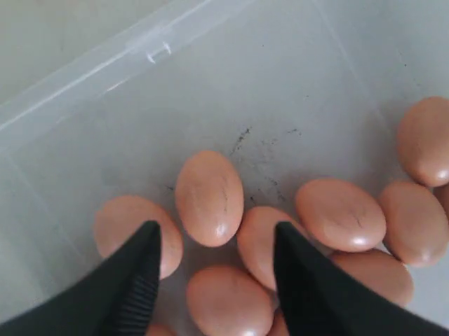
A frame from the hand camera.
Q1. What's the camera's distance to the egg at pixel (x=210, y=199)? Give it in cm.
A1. ~19.6 centimetres

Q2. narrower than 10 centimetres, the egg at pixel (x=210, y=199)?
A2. Yes

